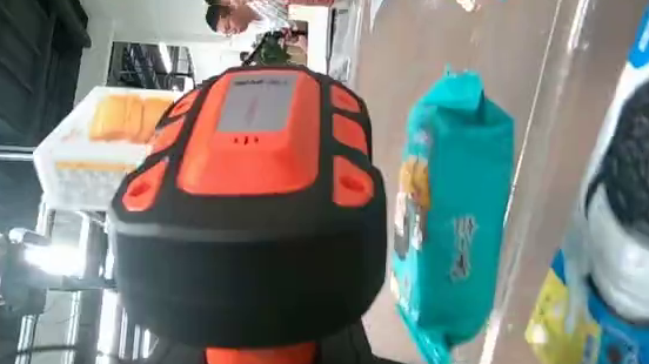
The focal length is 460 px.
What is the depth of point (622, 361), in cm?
13.3
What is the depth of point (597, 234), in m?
0.147
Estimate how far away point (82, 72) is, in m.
5.760
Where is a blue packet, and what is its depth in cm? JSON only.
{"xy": [454, 188], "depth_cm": 17.7}
